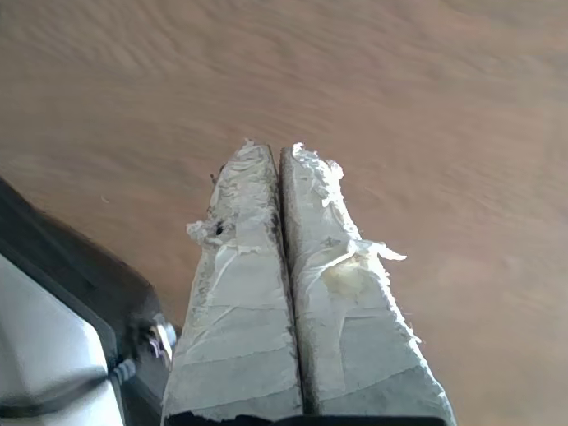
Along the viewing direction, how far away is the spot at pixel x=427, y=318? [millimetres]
The spot at pixel x=427, y=318 has a depth from the camera of 647 mm.
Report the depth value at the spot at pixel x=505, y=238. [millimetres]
From the look of it, the spot at pixel x=505, y=238 is 613 mm from the camera.
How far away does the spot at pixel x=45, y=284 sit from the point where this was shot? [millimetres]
The spot at pixel x=45, y=284 is at a depth of 356 mm.
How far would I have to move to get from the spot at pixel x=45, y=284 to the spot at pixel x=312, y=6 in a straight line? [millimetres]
The distance of the spot at pixel x=45, y=284 from the spot at pixel x=312, y=6 is about 365 mm.
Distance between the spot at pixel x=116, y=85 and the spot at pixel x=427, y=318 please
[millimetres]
A straight line from the spot at pixel x=116, y=85 to the spot at pixel x=427, y=318 would be 442 mm long.
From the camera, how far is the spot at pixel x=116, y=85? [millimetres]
The spot at pixel x=116, y=85 is at a depth of 543 mm.
